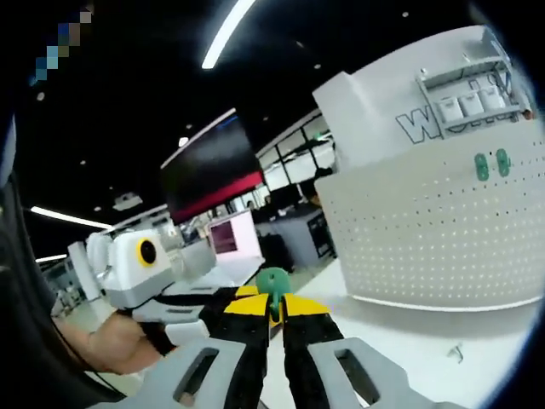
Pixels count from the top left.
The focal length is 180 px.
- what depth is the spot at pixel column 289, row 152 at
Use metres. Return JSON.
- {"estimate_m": 4.58}
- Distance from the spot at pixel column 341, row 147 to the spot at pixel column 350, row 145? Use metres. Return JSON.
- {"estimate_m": 0.15}
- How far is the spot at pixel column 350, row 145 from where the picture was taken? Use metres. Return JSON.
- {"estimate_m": 2.50}
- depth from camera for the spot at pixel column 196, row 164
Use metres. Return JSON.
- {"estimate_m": 0.73}
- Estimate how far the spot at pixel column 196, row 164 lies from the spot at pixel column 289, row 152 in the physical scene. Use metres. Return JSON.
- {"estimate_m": 4.12}
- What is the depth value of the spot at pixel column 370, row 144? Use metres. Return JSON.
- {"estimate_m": 2.25}
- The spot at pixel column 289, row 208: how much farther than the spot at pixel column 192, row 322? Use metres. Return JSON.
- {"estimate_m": 3.08}
